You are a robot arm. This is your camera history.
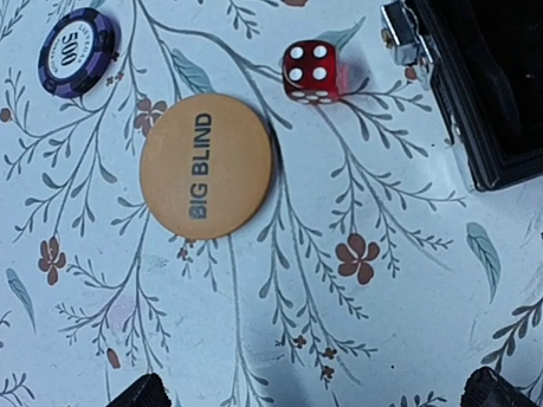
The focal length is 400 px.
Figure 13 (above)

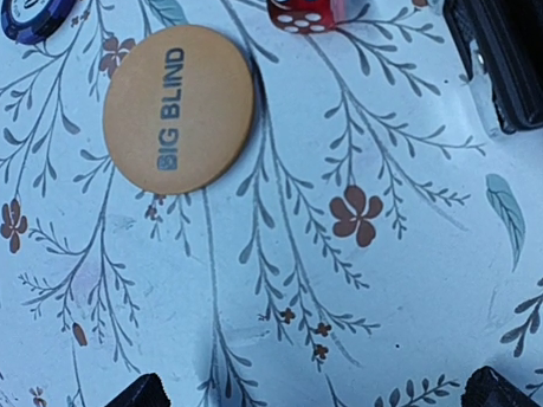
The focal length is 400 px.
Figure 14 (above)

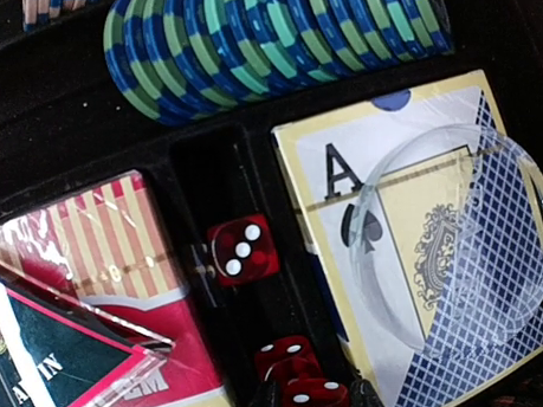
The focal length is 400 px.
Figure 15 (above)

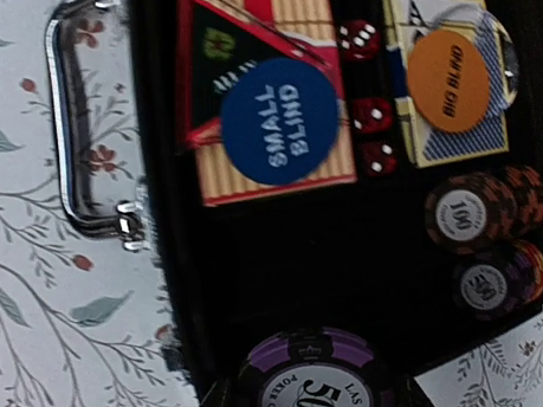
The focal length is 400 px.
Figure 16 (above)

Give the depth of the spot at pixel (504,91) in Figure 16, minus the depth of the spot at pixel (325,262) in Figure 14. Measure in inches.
3.2
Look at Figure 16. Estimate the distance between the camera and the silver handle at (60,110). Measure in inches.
6.0
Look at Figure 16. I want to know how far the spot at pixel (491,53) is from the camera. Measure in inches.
7.0
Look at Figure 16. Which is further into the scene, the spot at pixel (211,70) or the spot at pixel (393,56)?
spot at pixel (393,56)
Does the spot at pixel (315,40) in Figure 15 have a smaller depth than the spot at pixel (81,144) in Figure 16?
yes
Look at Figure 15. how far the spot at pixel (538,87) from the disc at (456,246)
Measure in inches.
2.0
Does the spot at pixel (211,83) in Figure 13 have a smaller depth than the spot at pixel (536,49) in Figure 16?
yes
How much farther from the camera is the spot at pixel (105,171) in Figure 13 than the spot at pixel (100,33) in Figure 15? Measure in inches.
1.9
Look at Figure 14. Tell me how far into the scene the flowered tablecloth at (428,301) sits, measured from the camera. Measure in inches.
3.7
